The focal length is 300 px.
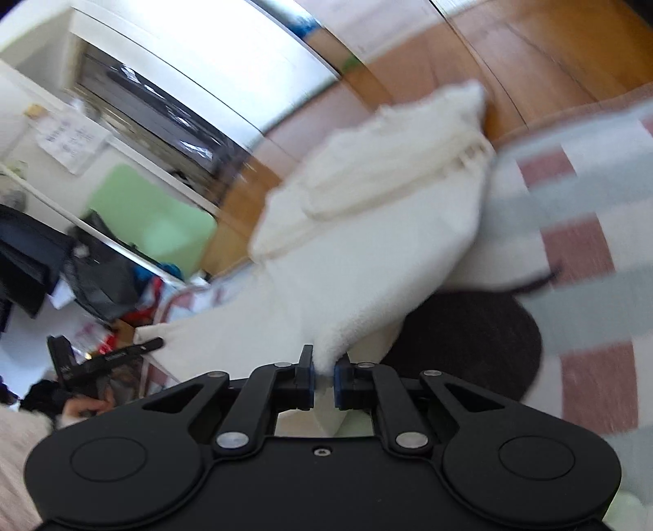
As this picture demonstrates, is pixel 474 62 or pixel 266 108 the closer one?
pixel 474 62

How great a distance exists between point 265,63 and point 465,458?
1.808 m

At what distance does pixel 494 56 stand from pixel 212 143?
2542 millimetres

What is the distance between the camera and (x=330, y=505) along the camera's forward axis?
42mm

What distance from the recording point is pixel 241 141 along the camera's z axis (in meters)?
1.950

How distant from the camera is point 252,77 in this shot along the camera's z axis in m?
1.429

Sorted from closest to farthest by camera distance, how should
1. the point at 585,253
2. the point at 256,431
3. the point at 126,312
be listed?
the point at 256,431
the point at 585,253
the point at 126,312

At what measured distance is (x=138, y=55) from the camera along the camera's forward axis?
4.517ft

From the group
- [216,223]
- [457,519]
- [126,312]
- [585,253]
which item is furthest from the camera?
[216,223]

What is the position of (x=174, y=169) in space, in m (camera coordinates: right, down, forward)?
(-1.331, -1.065, 2.440)

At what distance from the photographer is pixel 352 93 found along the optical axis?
1037 mm

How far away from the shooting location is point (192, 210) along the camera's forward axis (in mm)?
1317

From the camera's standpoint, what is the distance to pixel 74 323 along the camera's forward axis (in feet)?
2.746

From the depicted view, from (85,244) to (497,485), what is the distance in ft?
4.282

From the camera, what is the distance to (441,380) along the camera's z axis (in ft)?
0.280

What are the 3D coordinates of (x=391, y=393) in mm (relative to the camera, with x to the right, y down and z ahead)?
(19, 29, 79)

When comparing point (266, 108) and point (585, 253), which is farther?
point (266, 108)

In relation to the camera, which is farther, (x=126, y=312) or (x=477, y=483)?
(x=126, y=312)

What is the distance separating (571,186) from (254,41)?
1627 mm

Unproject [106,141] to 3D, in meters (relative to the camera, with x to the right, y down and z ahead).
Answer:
(-0.984, -0.668, 1.042)

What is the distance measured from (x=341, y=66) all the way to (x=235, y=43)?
0.598 metres

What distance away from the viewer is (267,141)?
1644 millimetres

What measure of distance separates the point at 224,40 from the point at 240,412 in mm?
1859
